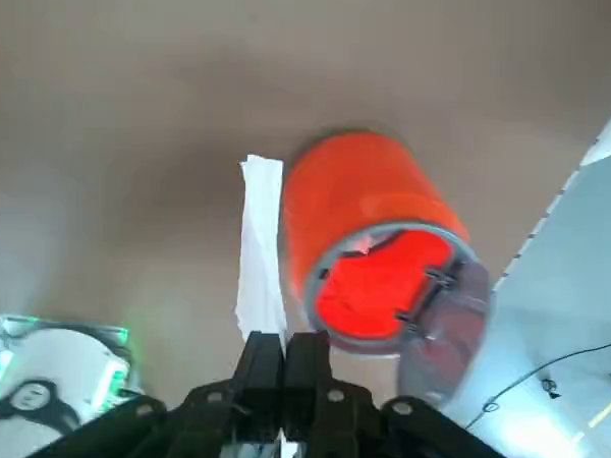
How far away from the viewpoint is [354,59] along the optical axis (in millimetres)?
440

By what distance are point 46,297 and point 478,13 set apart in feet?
2.24

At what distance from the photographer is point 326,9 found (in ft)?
1.35

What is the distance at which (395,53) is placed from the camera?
43.9 cm

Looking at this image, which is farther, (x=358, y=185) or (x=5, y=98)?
(x=5, y=98)

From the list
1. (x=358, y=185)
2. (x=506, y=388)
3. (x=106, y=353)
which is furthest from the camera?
(x=506, y=388)

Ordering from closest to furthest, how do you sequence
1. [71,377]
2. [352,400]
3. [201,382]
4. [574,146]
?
[352,400], [574,146], [71,377], [201,382]

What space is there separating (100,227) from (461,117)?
0.49 metres

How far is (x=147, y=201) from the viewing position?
1.683 feet

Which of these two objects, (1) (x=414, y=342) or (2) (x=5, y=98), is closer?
(1) (x=414, y=342)

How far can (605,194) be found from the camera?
150.7cm

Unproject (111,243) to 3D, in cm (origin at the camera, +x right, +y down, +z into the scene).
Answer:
(-26.6, 2.0, 54.4)

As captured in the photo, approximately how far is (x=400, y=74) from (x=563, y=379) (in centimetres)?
235.8

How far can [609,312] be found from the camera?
6.146 ft

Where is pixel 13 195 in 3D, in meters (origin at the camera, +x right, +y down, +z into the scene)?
(-0.365, -0.042, 0.496)

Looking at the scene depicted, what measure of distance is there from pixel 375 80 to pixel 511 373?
6.963ft

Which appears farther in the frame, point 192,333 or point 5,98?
point 192,333

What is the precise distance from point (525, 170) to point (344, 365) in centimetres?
44.8

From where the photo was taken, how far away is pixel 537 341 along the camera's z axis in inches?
76.30

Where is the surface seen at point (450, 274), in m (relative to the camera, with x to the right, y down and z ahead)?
(0.133, 0.042, 0.359)

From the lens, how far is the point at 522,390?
84.87 inches

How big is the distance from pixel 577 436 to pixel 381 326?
2900 millimetres

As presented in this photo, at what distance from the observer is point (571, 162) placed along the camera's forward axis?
0.53 meters
